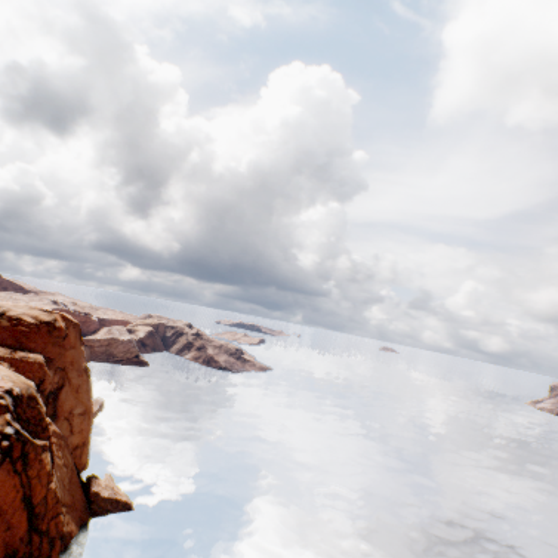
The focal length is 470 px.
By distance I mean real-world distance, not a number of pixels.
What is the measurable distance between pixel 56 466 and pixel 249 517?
23635 millimetres

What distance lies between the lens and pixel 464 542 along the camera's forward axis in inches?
2411

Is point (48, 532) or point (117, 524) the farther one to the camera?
point (117, 524)

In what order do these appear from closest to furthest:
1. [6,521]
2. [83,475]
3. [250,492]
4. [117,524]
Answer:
[6,521] → [117,524] → [83,475] → [250,492]

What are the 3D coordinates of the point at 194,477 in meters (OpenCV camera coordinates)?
(-11.83, 27.50, 62.54)

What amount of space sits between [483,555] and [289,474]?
87.8 ft

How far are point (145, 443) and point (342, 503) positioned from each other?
30760 mm

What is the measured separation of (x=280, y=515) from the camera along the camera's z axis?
56886 mm

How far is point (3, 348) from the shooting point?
47218 millimetres

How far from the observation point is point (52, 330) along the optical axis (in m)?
53.1

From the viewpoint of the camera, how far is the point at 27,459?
107 feet

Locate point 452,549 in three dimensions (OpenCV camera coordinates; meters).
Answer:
(20.72, 33.31, 58.35)

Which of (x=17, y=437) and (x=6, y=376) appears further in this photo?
(x=6, y=376)

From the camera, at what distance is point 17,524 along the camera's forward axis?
31520 mm

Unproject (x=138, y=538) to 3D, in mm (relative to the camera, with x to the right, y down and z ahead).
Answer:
(-14289, 26254, 44859)

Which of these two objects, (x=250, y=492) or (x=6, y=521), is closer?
(x=6, y=521)

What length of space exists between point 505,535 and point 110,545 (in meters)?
53.6

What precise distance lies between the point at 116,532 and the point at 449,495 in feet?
182

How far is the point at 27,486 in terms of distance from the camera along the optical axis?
32.5 meters

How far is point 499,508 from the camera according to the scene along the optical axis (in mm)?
76584

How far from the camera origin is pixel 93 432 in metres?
70.7

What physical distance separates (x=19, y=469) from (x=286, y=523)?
112 feet

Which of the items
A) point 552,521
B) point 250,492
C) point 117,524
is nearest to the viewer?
point 117,524
